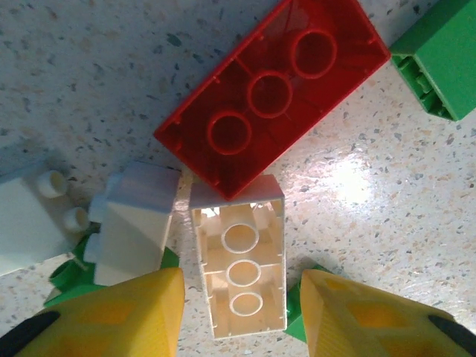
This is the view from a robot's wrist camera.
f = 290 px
Which way would a fan aimed from the small hollow cream lego brick at (240, 237) at the red lego brick at (314, 50) push the air, left or right as seen by the camera?
right

Knock the small hollow cream lego brick at (240, 237) into the green brick at (433, 56): which way does the green brick at (433, 56) go on camera, right or left?
right

From the wrist camera's view, which side of the green brick at (433, 56) faces away from the gripper: left or right?
right

Viewed upside down, would the small hollow cream lego brick at (240, 237) look lower in the photo than the red lego brick at (314, 50)?
no

